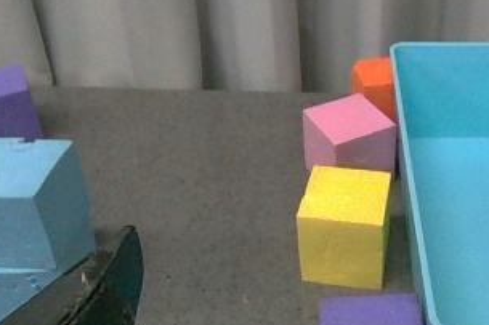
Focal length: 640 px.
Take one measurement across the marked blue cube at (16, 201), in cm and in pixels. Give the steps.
Physical size ≈ 8.4 cm
Edges: (16, 138), (16, 268)
Apparent size = 268 − 138 = 130 px
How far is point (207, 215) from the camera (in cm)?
53.4
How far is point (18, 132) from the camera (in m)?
0.611
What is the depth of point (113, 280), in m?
0.087
